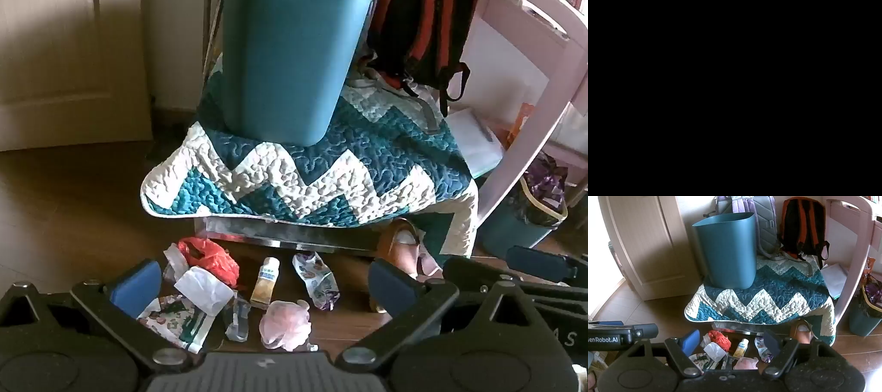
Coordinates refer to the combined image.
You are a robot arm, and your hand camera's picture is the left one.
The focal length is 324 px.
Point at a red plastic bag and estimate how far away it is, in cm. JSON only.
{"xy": [210, 256], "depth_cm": 76.6}
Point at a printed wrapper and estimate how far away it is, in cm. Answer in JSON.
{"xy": [316, 279], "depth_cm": 79.2}
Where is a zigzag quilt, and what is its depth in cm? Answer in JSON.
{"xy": [312, 173], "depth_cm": 57.7}
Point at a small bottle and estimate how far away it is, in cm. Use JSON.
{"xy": [266, 280], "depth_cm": 76.3}
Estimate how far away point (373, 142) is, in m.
0.626
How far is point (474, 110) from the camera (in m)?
0.977
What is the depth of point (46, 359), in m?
0.050
